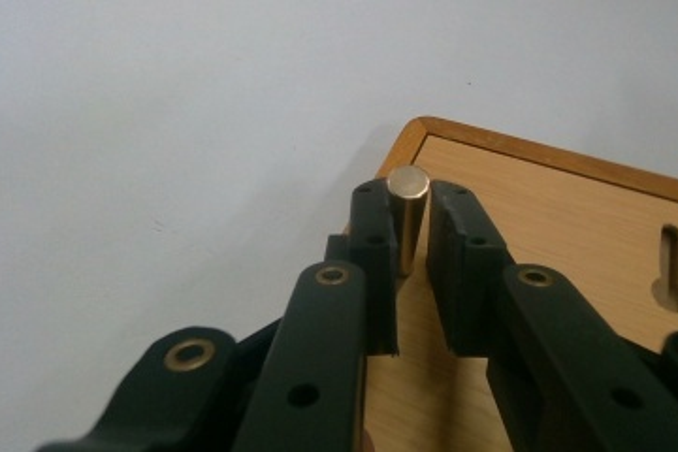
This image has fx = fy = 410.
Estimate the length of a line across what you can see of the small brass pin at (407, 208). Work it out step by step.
True span ≈ 2.9 cm
Edge pixels: (407, 164), (407, 275)
Apparent span = 275 - 164 = 111 px
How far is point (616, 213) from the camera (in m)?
0.12
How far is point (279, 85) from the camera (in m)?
0.16
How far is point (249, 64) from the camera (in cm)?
15.9
